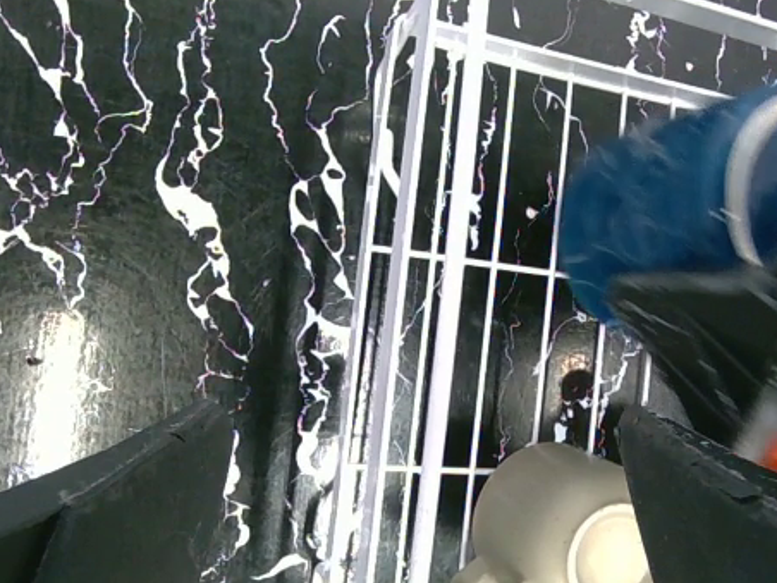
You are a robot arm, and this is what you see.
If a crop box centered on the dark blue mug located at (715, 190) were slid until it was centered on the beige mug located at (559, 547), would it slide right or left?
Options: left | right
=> left
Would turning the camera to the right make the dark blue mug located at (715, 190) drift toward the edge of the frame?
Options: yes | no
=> no
